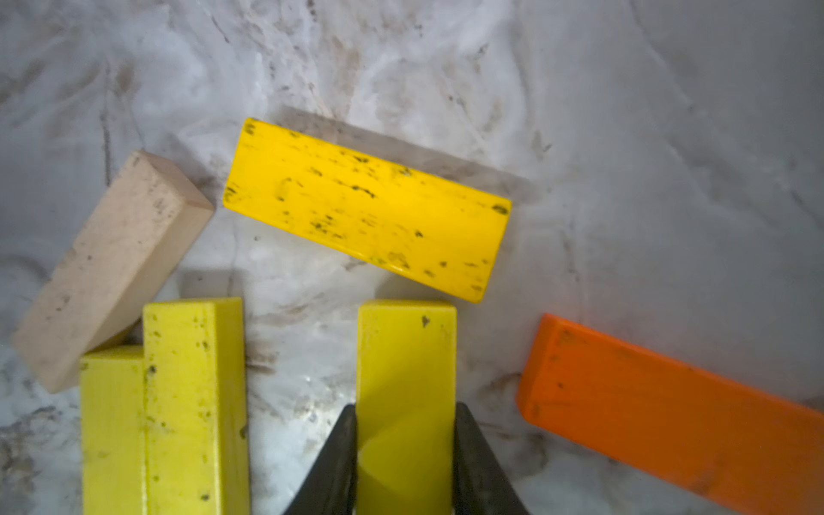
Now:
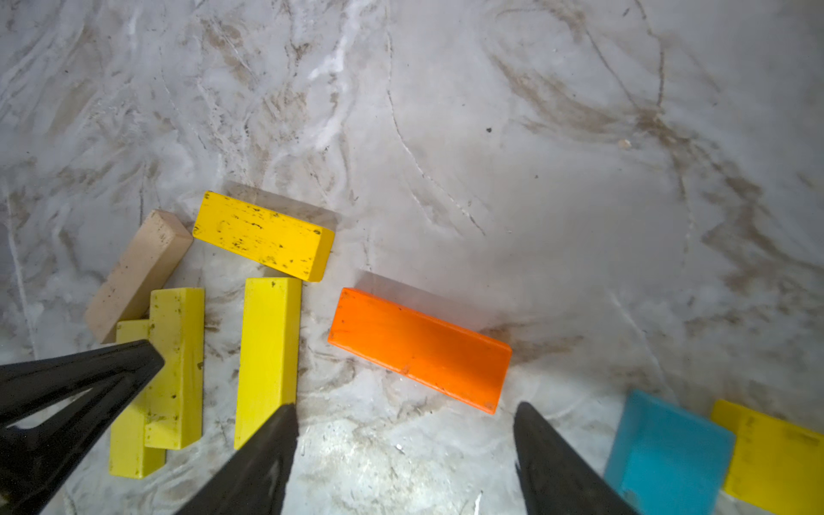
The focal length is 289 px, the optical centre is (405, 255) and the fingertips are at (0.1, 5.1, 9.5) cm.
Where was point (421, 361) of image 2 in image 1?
[737, 472]
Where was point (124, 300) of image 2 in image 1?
[90, 318]
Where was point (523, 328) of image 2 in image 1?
out of view
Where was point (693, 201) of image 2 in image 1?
out of view
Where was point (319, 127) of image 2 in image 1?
[467, 7]
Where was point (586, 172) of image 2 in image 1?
out of view
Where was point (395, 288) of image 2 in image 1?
[630, 318]
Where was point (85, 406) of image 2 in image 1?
out of view
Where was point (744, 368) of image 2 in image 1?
out of view
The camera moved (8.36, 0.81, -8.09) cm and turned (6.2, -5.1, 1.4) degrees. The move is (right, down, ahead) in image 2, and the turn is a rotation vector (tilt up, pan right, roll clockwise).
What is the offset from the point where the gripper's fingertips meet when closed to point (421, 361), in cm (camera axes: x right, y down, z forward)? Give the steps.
Same point in image 1: (737, 472)
Lens distortion: small
Without the rotation = (737, 472) rotated by (-6.2, 5.1, -1.4) degrees = (852, 548)
Shift in x = 852 - 421 = 431 px
Pixels from centre = 852 - 405 = 447 px
Depth = (focal length * move right - pixels from centre * move ahead) / shift = (289 * 8.36 - 447 * (-8.09)) / 431 = (2416.04 - (-3616.23)) / 431 = 6032.27 / 431 = 14.0 cm
Right of the camera ≈ 0.8 cm
Down from the camera ≈ 4.8 cm
From the fingertips = (right, down, depth) - fingertips = (0.8, 4.8, 14.0) - (0.1, 5.1, 9.5) = (0.7, -0.3, 4.5) cm
Between the fingers? no
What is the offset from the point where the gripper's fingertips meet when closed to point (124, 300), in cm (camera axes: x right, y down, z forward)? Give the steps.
Same point in image 1: (90, 318)
Lens distortion: small
Without the rotation = (90, 318) rotated by (-6.2, 5.1, -1.4) degrees = (135, 352)
Shift in y = 352 - 300 = 52 px
Pixels from centre = 352 - 255 = 97 px
Depth = (focal length * move down - pixels from centre * move ahead) / shift = (289 * 0.81 - 97 * (-8.09)) / 52 = (234.09 - (-784.73)) / 52 = 1018.82 / 52 = 19.6 cm
Right of the camera ≈ -19.1 cm
Down from the camera ≈ 2.8 cm
From the fingertips = (right, down, depth) - fingertips = (-19.1, 2.8, 19.6) - (0.1, 5.1, 9.5) = (-19.2, -2.3, 10.1) cm
Between the fingers? no
